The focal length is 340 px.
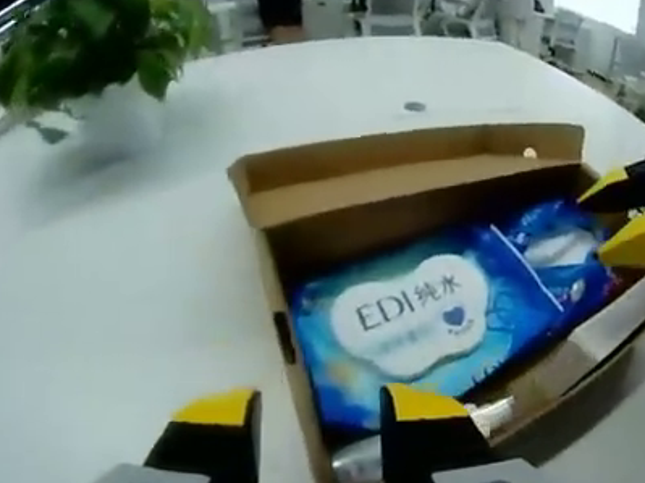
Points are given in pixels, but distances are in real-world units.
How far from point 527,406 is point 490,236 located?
12.9 centimetres

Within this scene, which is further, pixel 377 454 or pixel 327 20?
pixel 327 20

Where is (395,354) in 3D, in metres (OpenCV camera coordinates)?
(0.044, 0.068, 0.196)

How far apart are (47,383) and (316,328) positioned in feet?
0.817

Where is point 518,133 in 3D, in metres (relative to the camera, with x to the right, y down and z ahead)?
(0.222, -0.122, 0.328)

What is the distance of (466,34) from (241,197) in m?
3.398

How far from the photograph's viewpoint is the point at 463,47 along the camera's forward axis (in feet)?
2.878

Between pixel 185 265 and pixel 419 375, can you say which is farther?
pixel 185 265

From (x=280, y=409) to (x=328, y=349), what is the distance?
2.21 inches

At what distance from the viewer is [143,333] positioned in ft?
0.821

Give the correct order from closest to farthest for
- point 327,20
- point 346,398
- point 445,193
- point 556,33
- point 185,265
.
point 346,398 → point 445,193 → point 185,265 → point 327,20 → point 556,33

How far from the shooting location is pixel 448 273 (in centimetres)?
22.7

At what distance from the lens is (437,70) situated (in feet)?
2.226

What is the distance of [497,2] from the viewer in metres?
2.450

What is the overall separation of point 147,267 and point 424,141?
32.5 centimetres

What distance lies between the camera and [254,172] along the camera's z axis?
335mm

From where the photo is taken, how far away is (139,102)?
42.8 centimetres

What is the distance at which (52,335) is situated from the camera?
24.5 centimetres

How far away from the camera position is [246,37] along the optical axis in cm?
261.3

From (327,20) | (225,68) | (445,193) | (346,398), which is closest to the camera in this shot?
(346,398)

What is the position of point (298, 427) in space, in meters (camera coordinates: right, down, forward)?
(-0.016, 0.120, 0.198)

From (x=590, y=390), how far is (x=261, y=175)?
1.178ft
